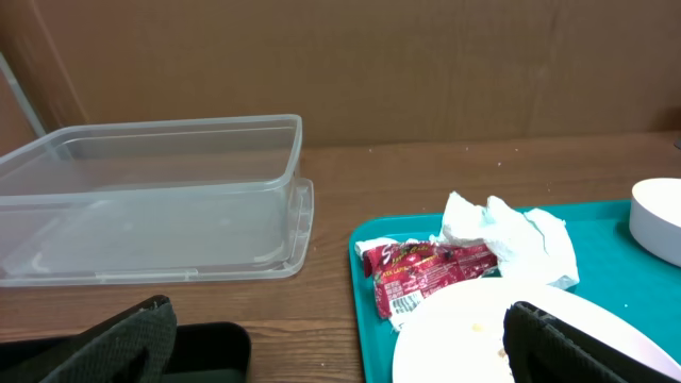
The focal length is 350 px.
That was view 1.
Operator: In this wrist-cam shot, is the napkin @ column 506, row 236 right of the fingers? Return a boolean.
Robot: true
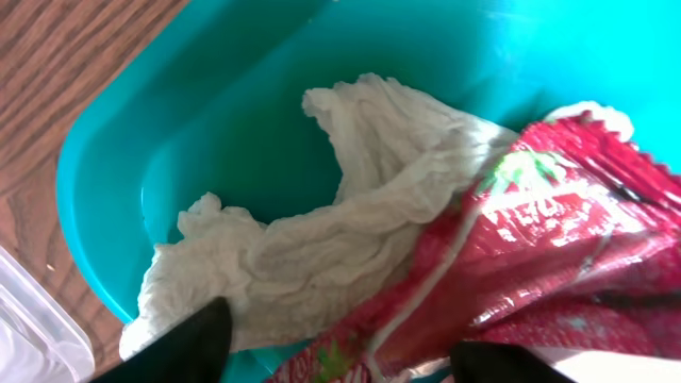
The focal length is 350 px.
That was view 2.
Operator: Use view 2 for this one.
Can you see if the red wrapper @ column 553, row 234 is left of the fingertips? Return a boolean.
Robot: false
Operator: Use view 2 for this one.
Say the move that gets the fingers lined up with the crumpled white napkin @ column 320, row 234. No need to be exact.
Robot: It needs 0 inches to the left and 1 inch up.
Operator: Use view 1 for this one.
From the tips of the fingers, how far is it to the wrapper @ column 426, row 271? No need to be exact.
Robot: It's 9 inches.
